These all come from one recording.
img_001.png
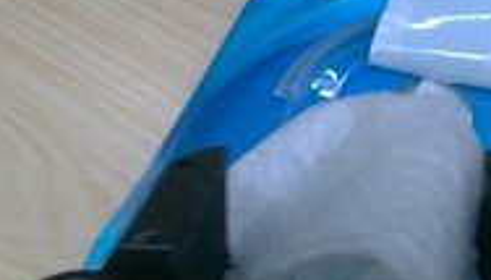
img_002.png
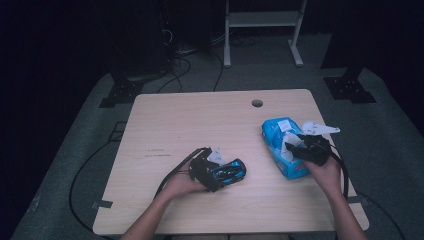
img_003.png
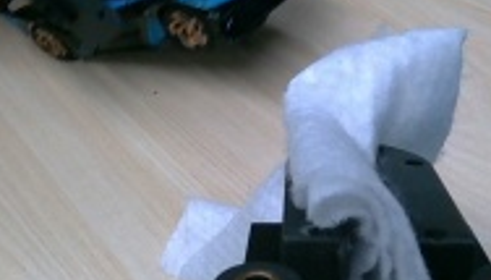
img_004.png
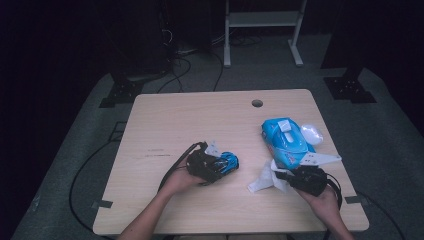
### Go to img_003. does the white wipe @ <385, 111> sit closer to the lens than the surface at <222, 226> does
Yes.

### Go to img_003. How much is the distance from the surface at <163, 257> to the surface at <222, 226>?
2.4 cm.

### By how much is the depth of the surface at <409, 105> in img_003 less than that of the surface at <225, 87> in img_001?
4.1 cm.

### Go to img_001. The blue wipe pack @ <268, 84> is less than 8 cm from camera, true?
No.

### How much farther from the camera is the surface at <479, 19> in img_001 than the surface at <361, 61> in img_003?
3.4 cm.

